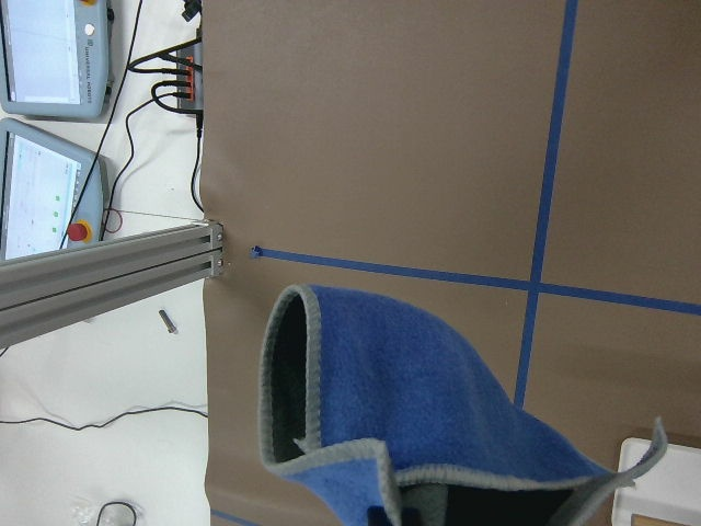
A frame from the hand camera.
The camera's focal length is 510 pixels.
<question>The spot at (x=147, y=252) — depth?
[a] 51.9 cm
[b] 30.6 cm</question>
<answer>[a] 51.9 cm</answer>
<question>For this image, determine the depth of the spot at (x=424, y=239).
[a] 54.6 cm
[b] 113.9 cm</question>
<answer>[a] 54.6 cm</answer>
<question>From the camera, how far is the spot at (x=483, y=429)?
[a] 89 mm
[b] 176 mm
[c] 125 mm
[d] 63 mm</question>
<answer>[b] 176 mm</answer>
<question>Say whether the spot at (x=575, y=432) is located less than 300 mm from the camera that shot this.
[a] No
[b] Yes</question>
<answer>[a] No</answer>
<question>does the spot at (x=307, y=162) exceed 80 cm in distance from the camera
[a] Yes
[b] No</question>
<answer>[b] No</answer>
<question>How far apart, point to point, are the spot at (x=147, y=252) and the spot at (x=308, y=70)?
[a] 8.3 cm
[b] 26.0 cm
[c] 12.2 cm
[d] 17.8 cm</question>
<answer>[b] 26.0 cm</answer>
